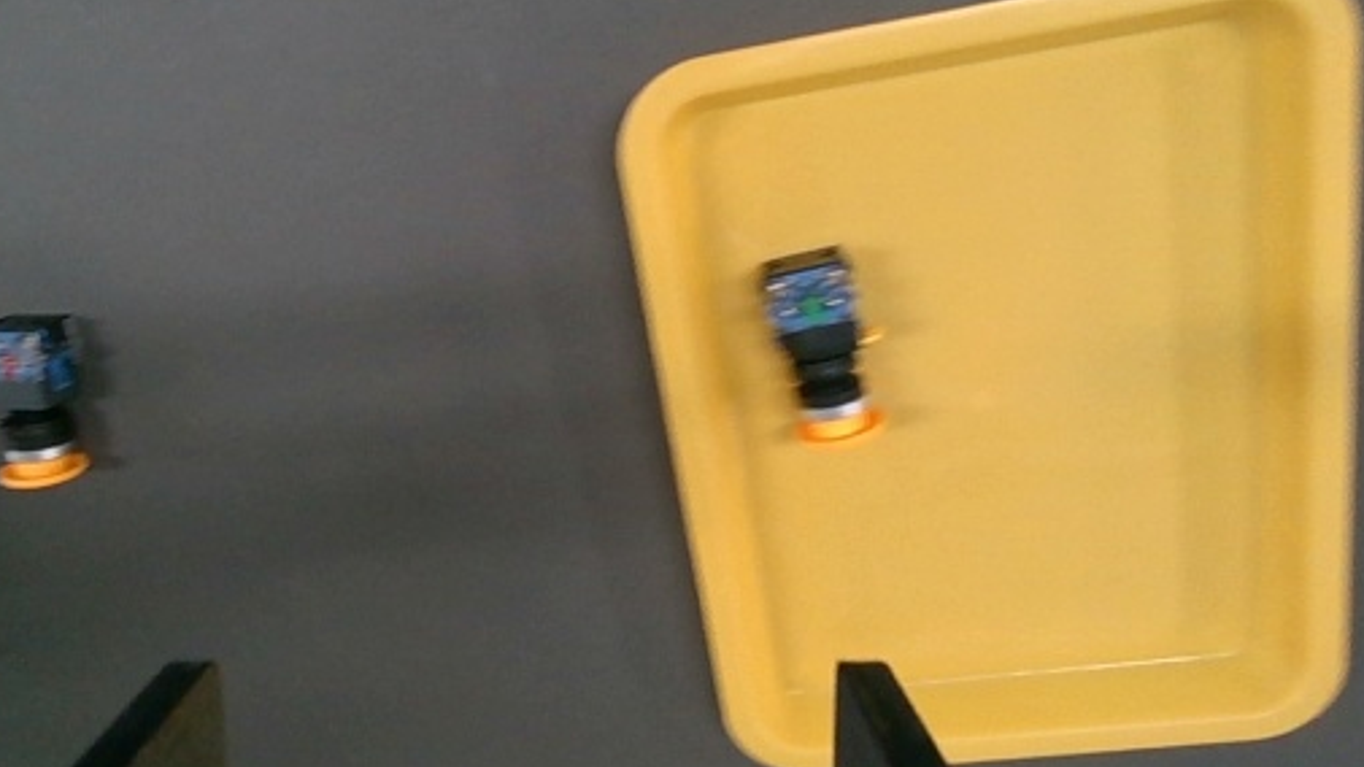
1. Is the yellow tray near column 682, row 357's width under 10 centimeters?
Nope
